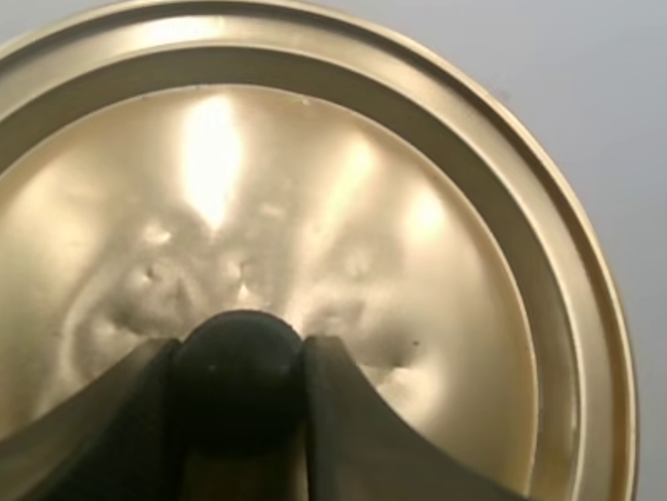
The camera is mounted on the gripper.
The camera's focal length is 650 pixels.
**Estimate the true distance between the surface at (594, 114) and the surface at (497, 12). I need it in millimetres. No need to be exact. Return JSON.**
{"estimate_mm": 81}

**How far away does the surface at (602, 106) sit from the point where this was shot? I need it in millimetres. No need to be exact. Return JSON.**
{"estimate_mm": 369}

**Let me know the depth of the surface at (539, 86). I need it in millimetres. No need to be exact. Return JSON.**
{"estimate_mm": 369}

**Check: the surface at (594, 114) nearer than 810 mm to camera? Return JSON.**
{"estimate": true}

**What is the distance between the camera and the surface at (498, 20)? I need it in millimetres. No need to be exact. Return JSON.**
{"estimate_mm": 373}

